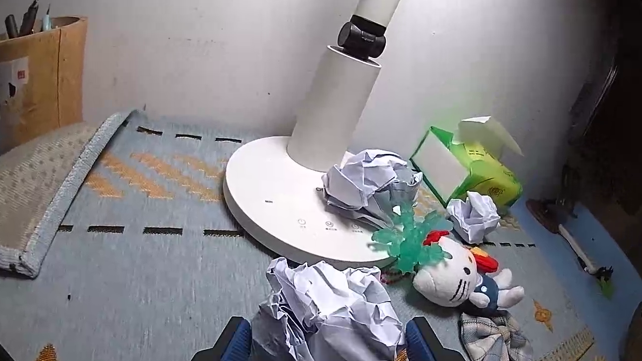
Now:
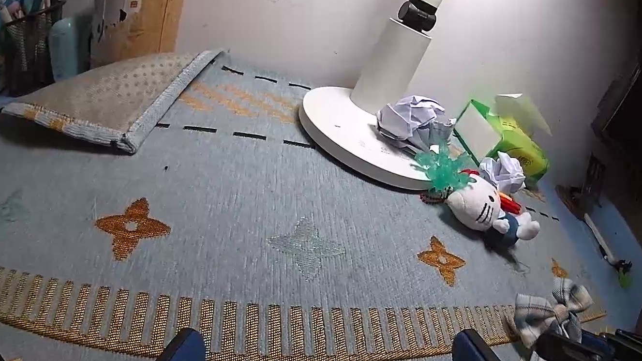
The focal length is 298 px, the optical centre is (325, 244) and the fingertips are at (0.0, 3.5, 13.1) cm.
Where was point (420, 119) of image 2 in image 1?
[377, 183]
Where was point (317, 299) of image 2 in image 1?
out of view
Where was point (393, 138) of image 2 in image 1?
[343, 208]
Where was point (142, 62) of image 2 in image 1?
[39, 146]
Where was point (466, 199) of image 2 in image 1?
[437, 281]
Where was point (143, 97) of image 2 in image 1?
[42, 192]
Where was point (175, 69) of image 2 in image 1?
[76, 148]
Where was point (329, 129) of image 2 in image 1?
[258, 209]
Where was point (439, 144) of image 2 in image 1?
[401, 206]
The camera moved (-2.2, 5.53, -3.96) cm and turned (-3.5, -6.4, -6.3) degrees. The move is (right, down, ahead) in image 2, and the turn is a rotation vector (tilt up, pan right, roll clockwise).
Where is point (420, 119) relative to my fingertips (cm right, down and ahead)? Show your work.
Match in image 1: (377, 183)
Lens distortion: too large to triangulate
Depth ≈ 21.8 cm
Right of the camera ≈ 7.7 cm
Down from the camera ≈ -10.1 cm
From the fingertips = (right, down, depth) - fingertips = (7.7, -10.1, 21.8) - (0.0, 3.5, 13.1) = (7.7, -13.6, 8.7) cm
Between the fingers? no
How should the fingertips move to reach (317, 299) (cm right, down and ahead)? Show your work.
Match in image 1: out of view, so can't triangulate
Depth ≈ 14.8 cm
Right of the camera = (x - centre x) · depth / focal length = (317 - 325) · 14.8 / 298 = -0.4 cm
Down from the camera = (y - centre y) · depth / focal length = (299 - 244) · 14.8 / 298 = 2.7 cm
From the fingertips = (right, down, depth) - fingertips = (-0.4, 2.7, 14.8) - (0.0, 3.5, 13.1) = (-0.4, -0.8, 1.7) cm
Between the fingers? no
